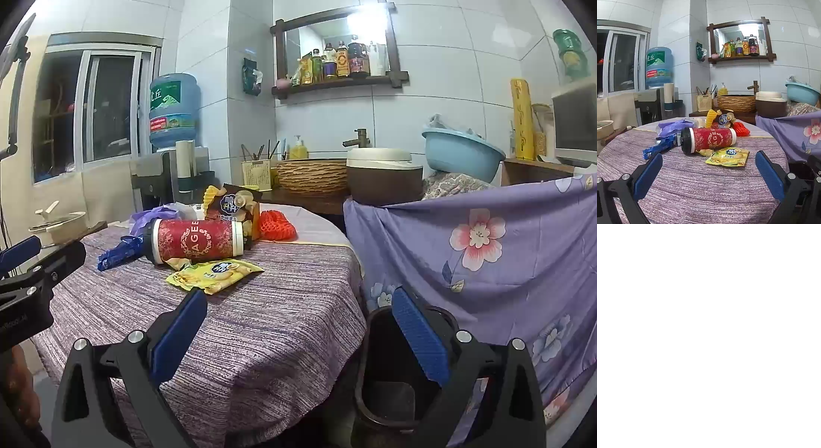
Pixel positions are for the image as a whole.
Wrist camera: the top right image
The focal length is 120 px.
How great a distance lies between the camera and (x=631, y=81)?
98.9cm

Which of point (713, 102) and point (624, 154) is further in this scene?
point (713, 102)

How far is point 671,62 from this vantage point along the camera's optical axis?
1.066m

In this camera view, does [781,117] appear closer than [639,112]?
Yes

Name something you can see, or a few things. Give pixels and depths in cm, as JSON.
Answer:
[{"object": "purple bag", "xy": [673, 126], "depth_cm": 41.2}, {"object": "dark snack bag", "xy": [723, 119], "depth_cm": 43.8}, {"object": "yellow snack bag", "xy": [727, 157], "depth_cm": 31.6}, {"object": "round table", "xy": [690, 191], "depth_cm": 20.1}, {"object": "blue wrapper", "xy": [656, 148], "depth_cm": 33.0}, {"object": "red canister", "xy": [709, 140], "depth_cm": 34.5}]

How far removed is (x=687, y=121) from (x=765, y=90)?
3.295 ft

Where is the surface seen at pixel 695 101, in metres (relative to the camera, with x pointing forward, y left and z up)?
(1.118, 0.131, 0.101)

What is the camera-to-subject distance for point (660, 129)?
0.427 m

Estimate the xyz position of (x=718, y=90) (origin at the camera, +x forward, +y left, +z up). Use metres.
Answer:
(1.323, -0.111, 0.249)

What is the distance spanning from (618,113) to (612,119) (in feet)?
0.270

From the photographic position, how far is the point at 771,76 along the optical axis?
1.052 m

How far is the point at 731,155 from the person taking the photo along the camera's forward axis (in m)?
0.324

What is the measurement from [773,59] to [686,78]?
92.9cm

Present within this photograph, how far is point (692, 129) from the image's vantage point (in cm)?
35.0

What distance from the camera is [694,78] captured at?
1081 millimetres

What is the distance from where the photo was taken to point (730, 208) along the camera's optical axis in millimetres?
151

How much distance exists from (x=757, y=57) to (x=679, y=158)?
1.143 metres

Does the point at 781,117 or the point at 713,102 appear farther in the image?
the point at 713,102
